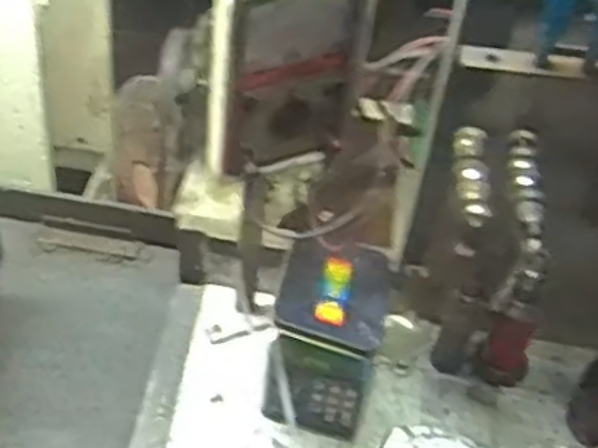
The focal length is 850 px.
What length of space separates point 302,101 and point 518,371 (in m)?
0.367

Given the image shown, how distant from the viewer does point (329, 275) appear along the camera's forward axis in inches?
31.50

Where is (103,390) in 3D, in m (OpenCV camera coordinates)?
(-0.206, 0.171, 0.878)

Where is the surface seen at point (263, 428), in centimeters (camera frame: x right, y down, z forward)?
(-4.0, 18.8, 82.2)

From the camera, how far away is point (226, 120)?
67.2 cm

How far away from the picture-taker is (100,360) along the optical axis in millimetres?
923

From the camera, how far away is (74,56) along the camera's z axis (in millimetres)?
1364

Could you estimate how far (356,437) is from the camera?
833mm

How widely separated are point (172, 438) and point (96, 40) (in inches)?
29.34

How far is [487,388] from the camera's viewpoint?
0.901 metres

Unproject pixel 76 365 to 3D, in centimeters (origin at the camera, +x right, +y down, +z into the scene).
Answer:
(-24.6, 15.4, 92.2)

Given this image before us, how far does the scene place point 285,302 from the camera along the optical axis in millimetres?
789

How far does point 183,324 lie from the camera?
907mm

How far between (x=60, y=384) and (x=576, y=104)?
55.5 centimetres

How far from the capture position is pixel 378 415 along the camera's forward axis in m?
0.851
